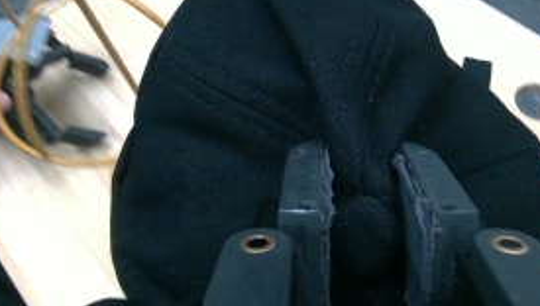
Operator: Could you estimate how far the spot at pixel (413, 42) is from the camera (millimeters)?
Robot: 124 mm.
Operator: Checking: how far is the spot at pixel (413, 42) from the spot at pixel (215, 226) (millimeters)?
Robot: 80 mm.
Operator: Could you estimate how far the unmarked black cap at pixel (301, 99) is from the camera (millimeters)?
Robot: 121 mm.
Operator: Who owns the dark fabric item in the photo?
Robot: The photo can't show who owns it.
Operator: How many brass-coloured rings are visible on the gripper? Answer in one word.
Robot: Two
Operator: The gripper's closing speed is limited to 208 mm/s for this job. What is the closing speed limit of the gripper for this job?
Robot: The closing speed limit is 208 mm/s.
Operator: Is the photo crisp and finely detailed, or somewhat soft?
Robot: The photo is somewhat soft, with limited fine detail.
